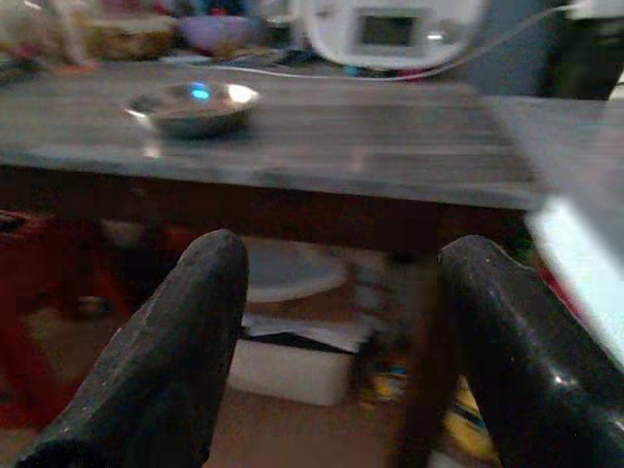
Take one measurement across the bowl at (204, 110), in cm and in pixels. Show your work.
Physical size ≈ 12.6 cm
Opposite edges: (126, 110), (251, 110)
Size in the image = 251 - 126 = 125 px
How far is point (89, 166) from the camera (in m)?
0.360
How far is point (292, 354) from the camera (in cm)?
78.6
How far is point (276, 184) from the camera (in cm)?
33.4
